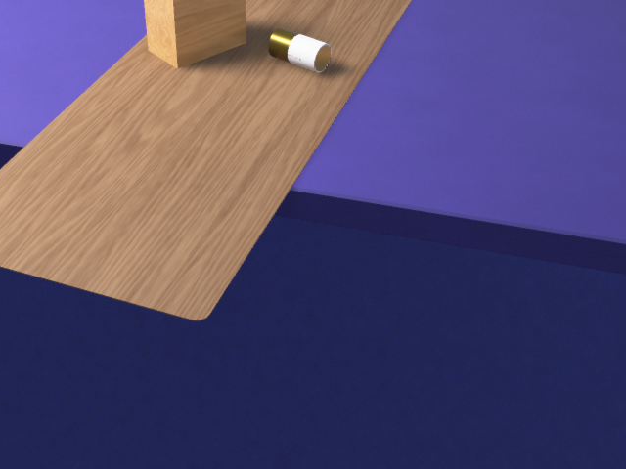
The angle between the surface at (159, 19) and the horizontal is 90°.
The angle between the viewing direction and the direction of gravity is 52°.
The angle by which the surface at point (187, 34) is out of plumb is 0°.
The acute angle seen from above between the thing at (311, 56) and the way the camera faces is 56°.
